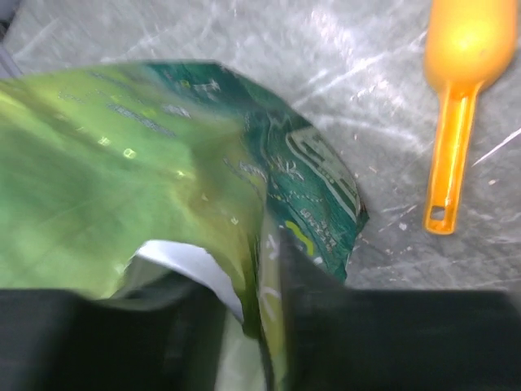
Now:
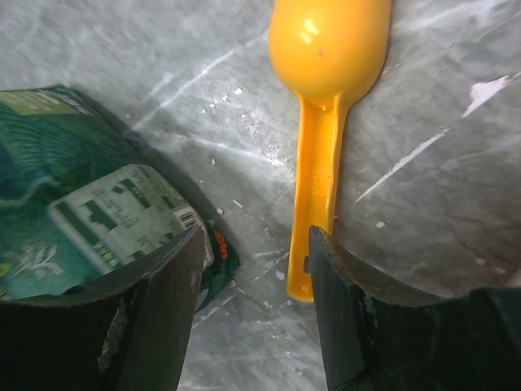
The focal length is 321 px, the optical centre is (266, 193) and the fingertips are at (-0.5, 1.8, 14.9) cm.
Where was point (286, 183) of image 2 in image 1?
[416, 152]
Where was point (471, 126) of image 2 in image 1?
out of view
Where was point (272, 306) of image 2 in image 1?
[392, 253]
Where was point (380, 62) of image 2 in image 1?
[507, 64]
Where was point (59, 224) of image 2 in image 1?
[291, 149]
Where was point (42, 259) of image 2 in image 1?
[289, 167]
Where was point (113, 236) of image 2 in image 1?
[326, 165]
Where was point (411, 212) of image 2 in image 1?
[516, 172]
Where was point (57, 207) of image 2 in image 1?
[288, 139]
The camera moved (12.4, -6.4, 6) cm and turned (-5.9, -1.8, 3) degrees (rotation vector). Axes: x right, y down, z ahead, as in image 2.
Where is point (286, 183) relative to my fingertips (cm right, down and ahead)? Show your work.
In image 1: (416, 152)
Lens distortion: small
Without the rotation = (416, 152) rotated by (5.9, 1.8, -3) degrees = (428, 109)
Parallax in x = 428 - 286 = 142 px
Pixels from centre = 428 - 266 = 162 px
Depth = (focal length * move right - pixels from centre * move ahead) / parallax = (321 * 12.4 - 162 * 6) / 142 = (3980.4 - 972) / 142 = 3008.4 / 142 = 21.2 cm
Right of the camera = (x - centre x) * depth / focal length = (286 - 266) * 21.2 / 321 = 1.3 cm
Down from the camera = (y - centre y) * depth / focal length = (183 - 193) * 21.2 / 321 = -0.7 cm
From the fingertips = (right, down, depth) - fingertips = (1.3, -0.7, 21.2) - (-0.5, 1.8, 14.9) = (1.8, -2.5, 6.3) cm
Between the fingers? no
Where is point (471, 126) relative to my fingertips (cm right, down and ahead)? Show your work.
In image 1: out of view, so can't triangulate
Estimated depth ≈ 16.3 cm
Right of the camera = (x - centre x) * depth / focal length = (471 - 266) * 16.3 / 321 = 10.4 cm
Down from the camera = (y - centre y) * depth / focal length = (126 - 193) * 16.3 / 321 = -3.4 cm
From the fingertips = (right, down, depth) - fingertips = (10.4, -3.4, 16.3) - (-0.5, 1.8, 14.9) = (10.9, -5.2, 1.4) cm
Between the fingers? no
